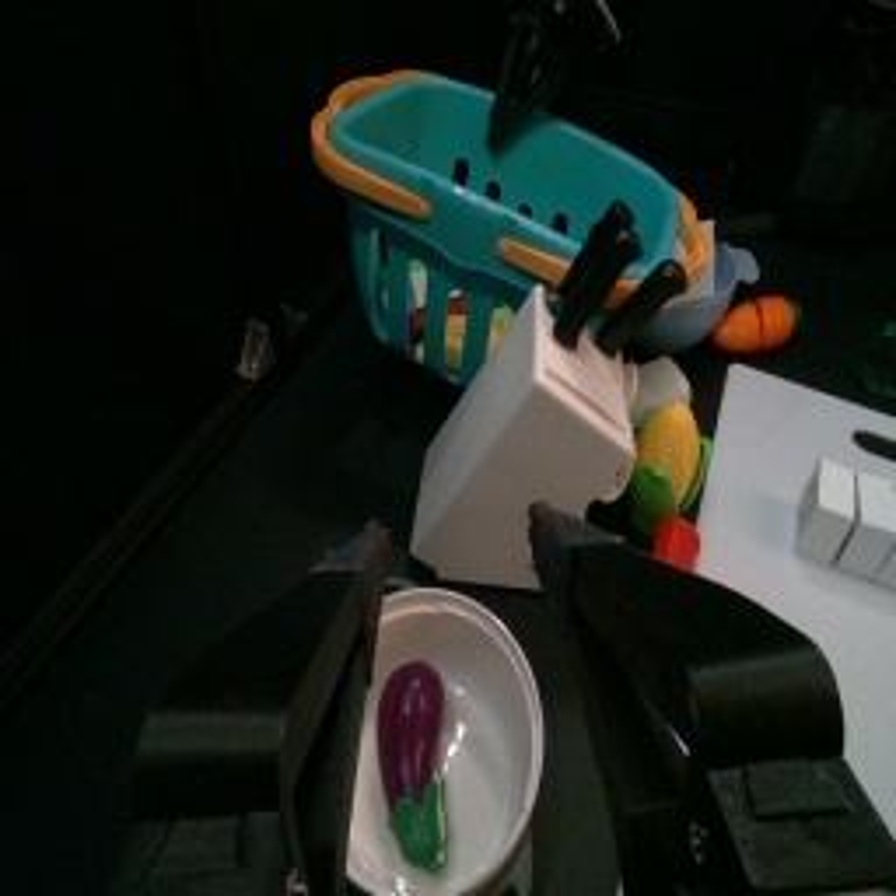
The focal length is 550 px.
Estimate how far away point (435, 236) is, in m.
0.354
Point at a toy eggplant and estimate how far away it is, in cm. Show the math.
Location: (411, 701)
Endpoints: (383, 769), (435, 767)
Size in pixels = sqrt((435 - 383)^2 + (769 - 767)^2) = 52 px
Actual size: about 2.6 cm
Distance from the camera = focal length * actual size / size in pixels = 550 * 2.6 / 52 = 27.5 cm
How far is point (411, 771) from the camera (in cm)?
26.9
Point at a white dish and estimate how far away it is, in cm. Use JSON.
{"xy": [491, 733], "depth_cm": 29.3}
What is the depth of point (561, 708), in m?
0.324
